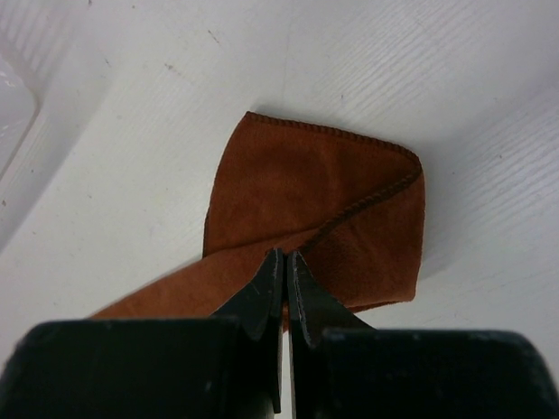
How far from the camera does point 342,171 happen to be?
0.732 ft

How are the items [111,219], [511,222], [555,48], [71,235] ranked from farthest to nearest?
[71,235] > [111,219] > [511,222] > [555,48]

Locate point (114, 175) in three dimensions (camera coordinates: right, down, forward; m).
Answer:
(-0.144, -0.030, 0.314)

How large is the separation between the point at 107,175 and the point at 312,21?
217 millimetres

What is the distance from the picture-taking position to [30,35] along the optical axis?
0.30m

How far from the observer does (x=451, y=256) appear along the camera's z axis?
0.23 meters

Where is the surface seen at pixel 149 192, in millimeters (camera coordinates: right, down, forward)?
(-110, -14, 304)

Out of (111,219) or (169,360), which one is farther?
(111,219)

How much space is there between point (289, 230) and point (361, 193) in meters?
0.06

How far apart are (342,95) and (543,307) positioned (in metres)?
0.18

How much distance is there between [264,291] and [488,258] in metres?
0.18

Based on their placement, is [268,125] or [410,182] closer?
[410,182]

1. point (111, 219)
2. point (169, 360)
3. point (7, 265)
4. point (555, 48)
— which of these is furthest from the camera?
point (7, 265)

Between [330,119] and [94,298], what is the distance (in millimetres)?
317

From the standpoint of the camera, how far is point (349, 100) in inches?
8.62

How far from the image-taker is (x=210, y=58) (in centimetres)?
24.5

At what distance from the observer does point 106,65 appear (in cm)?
28.1

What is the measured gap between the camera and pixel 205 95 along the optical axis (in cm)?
25.6

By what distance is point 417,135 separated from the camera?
210 mm

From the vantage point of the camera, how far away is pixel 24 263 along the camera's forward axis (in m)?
0.41

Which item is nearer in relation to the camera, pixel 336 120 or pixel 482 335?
pixel 482 335

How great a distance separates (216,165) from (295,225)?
77mm

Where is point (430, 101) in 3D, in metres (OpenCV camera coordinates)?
(0.087, -0.062, 0.202)
